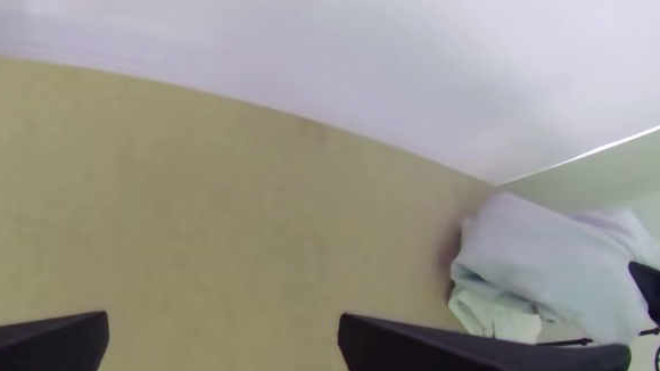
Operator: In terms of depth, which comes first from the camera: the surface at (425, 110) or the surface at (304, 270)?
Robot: The surface at (304, 270).
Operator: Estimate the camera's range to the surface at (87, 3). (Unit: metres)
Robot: 0.338 m.
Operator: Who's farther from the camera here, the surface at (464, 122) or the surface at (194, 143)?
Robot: The surface at (464, 122).
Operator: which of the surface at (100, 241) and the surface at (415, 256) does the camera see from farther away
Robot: The surface at (415, 256).
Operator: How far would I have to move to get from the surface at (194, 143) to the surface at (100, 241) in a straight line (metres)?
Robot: 0.124 m.
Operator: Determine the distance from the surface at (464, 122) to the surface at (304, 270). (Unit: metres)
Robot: 0.519 m.
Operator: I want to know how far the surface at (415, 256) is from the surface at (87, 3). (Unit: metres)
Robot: 0.503 m.
